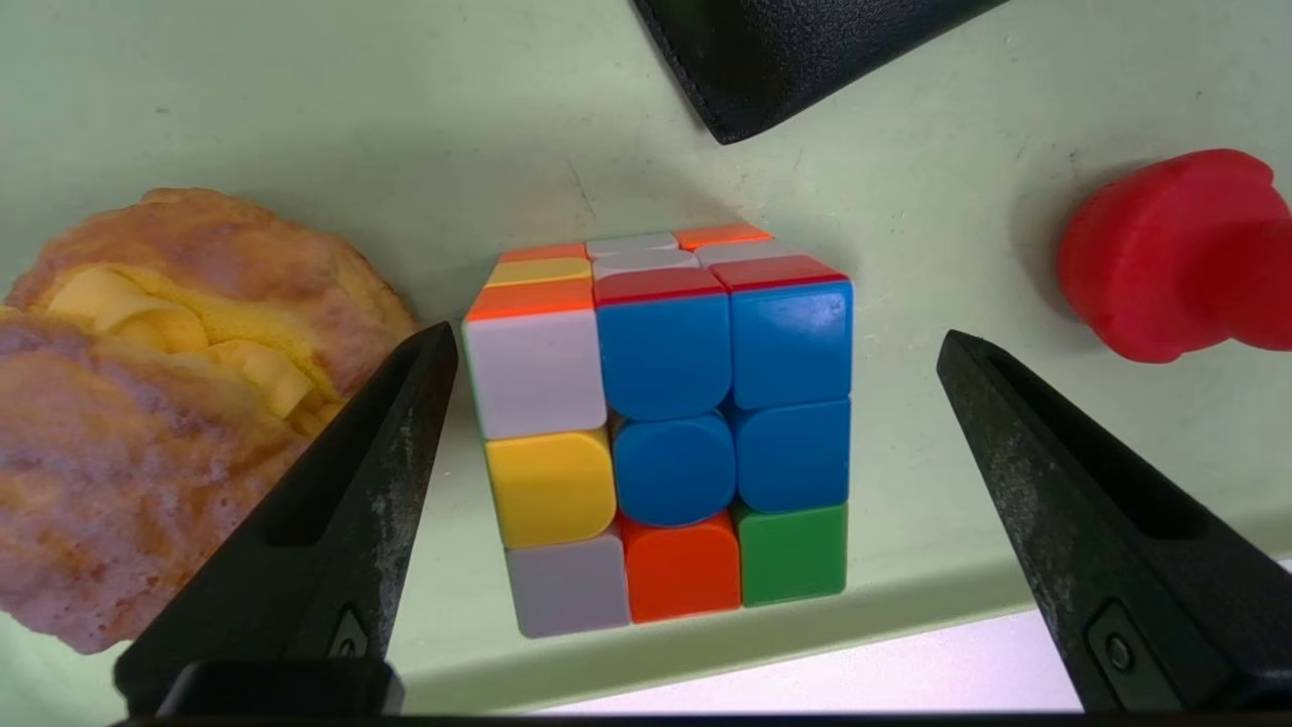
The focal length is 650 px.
**Question:** How far into the scene is the cube at (x=662, y=428), counting from the camera?
**Answer:** 9.7 cm.

**Question:** How far into the scene is the bun at (x=152, y=403), counting from the camera?
**Answer:** 8.9 cm.

**Question:** How wide is the cube at (x=662, y=428) where the fingers would close on it?
**Answer:** 1.8 cm.

